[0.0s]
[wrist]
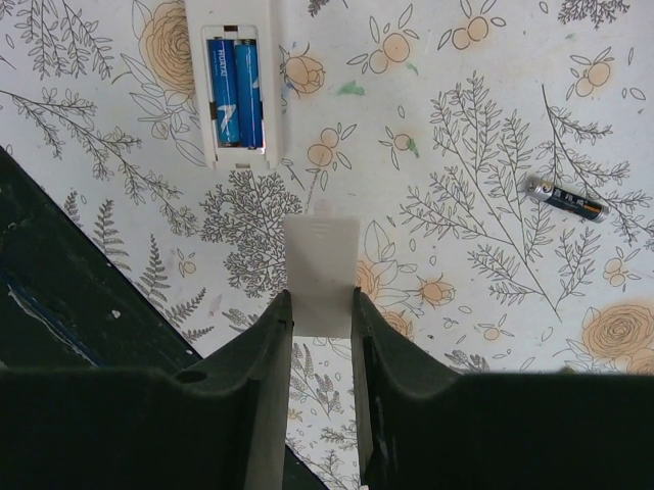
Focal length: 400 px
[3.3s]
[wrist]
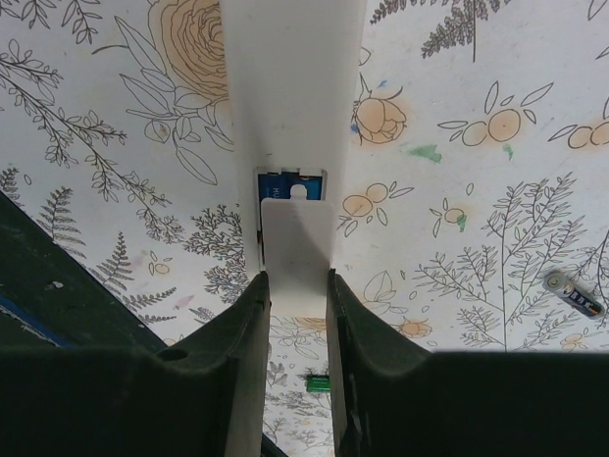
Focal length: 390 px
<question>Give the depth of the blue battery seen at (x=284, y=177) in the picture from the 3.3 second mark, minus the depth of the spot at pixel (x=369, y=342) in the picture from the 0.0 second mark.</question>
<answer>2.9 cm.</answer>
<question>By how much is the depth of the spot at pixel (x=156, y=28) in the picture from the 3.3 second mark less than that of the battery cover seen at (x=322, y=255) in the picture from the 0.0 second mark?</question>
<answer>3.6 cm.</answer>
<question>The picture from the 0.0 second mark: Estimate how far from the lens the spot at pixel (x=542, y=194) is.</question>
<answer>Approximately 19.9 cm.</answer>
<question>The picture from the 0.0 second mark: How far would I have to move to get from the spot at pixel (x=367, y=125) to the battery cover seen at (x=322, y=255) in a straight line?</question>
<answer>Approximately 8.3 cm.</answer>
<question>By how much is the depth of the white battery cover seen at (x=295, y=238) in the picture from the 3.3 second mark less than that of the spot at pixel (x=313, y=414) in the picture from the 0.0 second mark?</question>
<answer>15.0 cm.</answer>
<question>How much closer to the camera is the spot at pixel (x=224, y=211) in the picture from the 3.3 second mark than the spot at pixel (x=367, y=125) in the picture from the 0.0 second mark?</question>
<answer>3.4 cm.</answer>
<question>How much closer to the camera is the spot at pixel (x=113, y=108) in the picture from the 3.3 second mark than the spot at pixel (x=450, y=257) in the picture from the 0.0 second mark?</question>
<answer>9.5 cm.</answer>
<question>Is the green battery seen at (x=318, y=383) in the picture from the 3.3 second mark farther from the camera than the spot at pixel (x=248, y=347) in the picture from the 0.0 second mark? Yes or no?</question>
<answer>Yes.</answer>
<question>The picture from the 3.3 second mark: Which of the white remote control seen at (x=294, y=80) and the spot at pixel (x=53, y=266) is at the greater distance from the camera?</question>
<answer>The spot at pixel (x=53, y=266).</answer>
